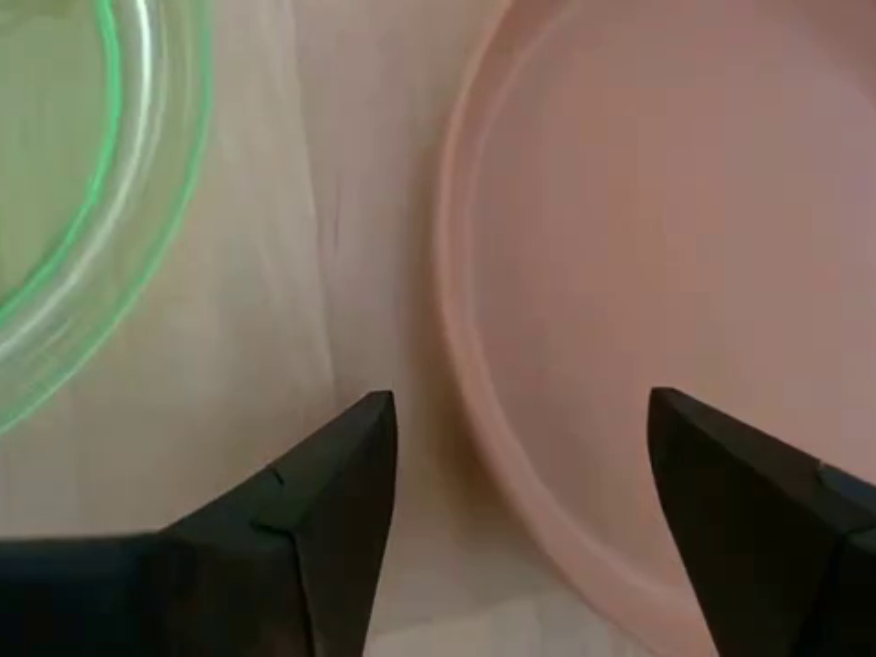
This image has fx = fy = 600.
If I add a logo on one half, which half keeps it off the part of the mint green plate @ (46, 92), left or right?
right
Pushing it away from the image centre, which direction does the mint green plate @ (46, 92) go: right or left?
left
Would tapping the pink plate @ (743, 190) from the left move it closer to the middle of the image?
no
